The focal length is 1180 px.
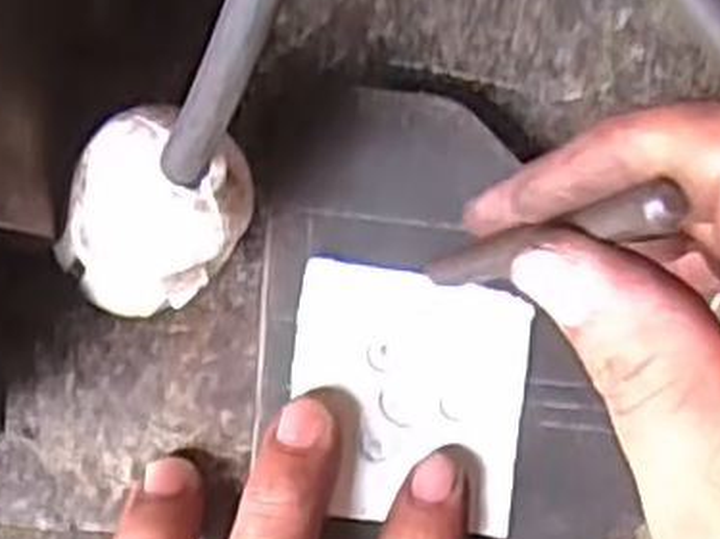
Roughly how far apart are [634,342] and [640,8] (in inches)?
5.47

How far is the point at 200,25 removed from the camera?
296mm

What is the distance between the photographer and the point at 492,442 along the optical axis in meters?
0.277

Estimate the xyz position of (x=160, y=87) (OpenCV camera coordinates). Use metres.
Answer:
(-0.047, -0.043, 0.291)

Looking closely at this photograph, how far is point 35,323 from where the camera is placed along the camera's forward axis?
280 mm

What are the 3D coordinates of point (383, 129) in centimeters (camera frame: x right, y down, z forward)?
(0.6, -3.3, 28.4)

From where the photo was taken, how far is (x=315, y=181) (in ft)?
0.923

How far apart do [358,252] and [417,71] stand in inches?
2.00

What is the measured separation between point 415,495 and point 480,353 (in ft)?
0.125

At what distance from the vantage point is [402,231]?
0.929ft

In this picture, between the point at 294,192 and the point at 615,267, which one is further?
the point at 294,192

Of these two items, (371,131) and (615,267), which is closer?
(615,267)

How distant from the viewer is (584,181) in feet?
0.655

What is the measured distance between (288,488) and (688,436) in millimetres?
95

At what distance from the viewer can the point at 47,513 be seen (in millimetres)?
275

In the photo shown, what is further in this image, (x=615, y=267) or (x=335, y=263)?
(x=335, y=263)

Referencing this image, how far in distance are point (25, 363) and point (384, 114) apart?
103 mm

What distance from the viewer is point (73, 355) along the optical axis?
28.1cm

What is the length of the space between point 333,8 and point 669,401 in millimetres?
146

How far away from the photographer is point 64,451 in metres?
0.277

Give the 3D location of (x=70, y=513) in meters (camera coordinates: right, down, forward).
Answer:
(-0.068, 0.057, 0.275)
